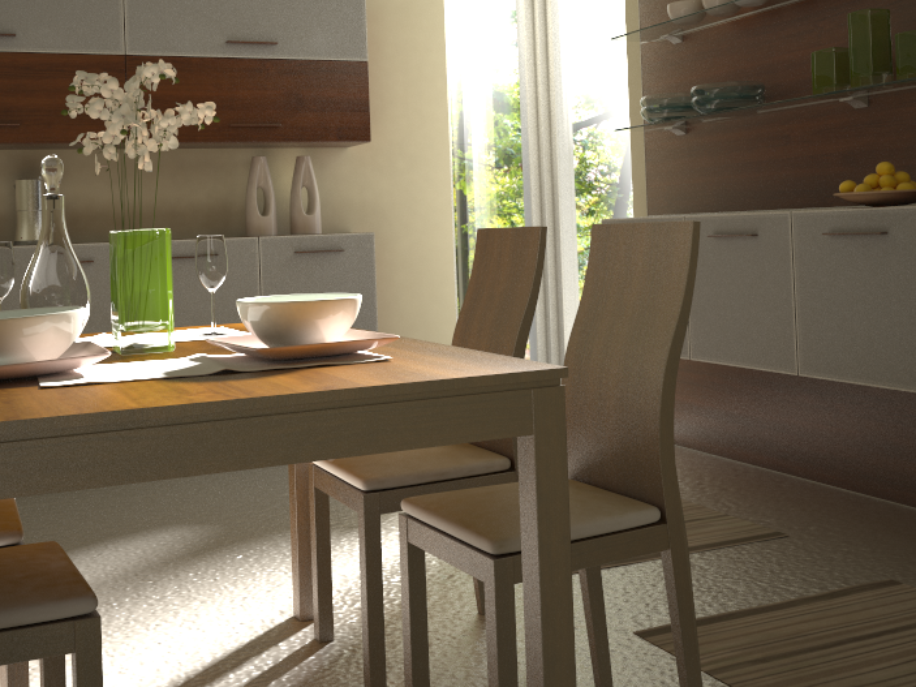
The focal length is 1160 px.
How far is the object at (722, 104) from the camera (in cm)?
457.5
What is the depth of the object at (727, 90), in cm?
457.6
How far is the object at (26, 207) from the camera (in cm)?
514.8
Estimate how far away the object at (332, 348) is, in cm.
214.6
